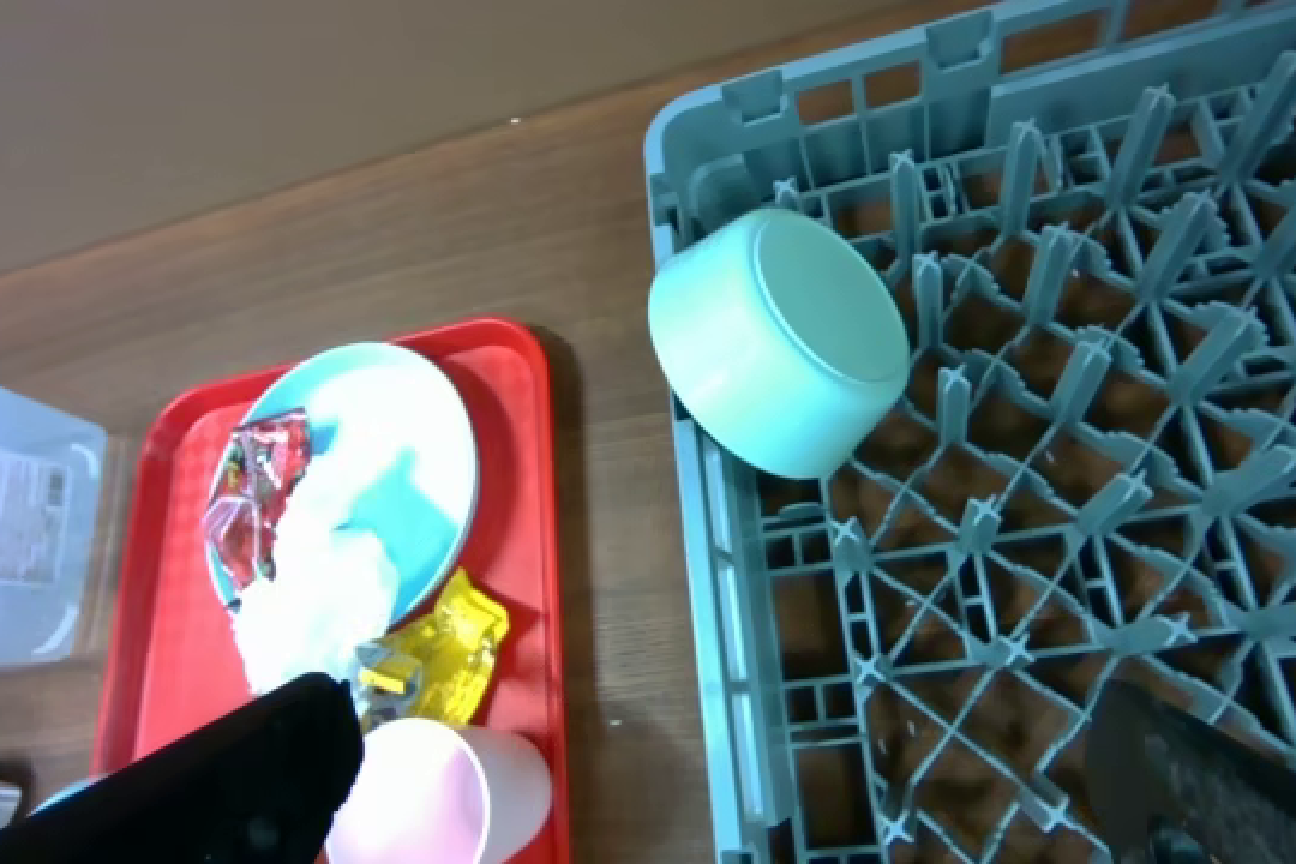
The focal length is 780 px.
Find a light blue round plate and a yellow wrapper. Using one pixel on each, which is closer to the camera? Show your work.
Light blue round plate: pixel (378, 397), depth ≈ 48.0 cm
Yellow wrapper: pixel (452, 637), depth ≈ 40.8 cm
Depths: 40.8 < 48.0
Closer to the camera: yellow wrapper
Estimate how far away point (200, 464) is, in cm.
51.4
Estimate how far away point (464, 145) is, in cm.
54.0
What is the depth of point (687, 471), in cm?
31.2
